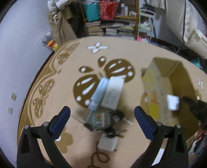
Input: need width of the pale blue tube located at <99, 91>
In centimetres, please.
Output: 2.9 cm
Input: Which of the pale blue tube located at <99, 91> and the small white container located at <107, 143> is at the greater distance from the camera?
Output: the pale blue tube
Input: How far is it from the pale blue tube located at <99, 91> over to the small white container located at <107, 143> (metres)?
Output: 0.159 m
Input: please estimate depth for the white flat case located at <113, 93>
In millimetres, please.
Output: 249 mm
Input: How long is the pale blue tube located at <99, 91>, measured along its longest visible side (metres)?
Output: 0.117 m
